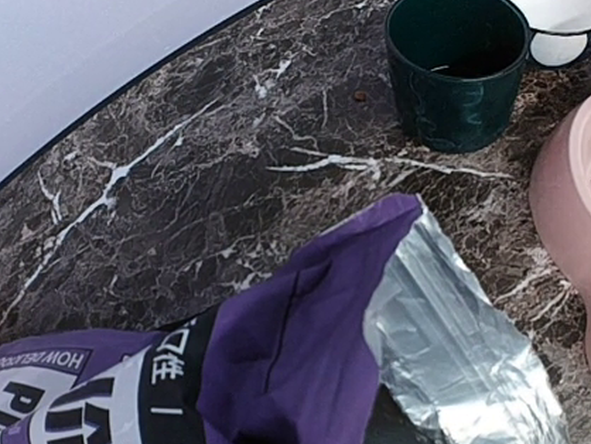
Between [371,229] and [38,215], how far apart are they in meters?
0.360

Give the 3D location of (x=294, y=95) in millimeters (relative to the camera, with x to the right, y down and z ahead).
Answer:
(-1, -100, 376)

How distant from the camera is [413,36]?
299 millimetres

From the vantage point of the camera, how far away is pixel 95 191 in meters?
0.385

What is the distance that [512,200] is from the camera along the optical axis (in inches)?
11.69

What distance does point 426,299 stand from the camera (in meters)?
0.144

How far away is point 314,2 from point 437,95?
0.216 m

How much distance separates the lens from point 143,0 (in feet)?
1.313

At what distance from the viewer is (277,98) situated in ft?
1.240

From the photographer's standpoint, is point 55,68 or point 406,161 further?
point 55,68

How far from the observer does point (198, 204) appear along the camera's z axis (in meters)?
0.353

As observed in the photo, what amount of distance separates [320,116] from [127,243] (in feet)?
0.570

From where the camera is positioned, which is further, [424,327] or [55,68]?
[55,68]

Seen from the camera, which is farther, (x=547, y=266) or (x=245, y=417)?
(x=547, y=266)

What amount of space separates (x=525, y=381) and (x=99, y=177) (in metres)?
0.356

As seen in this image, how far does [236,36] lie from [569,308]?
35.3 cm

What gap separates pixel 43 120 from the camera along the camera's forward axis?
1.412 ft

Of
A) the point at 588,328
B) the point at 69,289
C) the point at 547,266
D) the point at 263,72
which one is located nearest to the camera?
the point at 588,328

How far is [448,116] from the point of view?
278mm

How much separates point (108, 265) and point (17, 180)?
0.163 m

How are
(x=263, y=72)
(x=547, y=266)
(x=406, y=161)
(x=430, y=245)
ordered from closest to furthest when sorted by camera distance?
(x=430, y=245) → (x=547, y=266) → (x=406, y=161) → (x=263, y=72)

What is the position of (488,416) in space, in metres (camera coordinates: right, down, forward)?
(0.070, 0.071, 0.157)

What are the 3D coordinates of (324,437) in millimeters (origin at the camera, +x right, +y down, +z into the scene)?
(5, 37, 78)
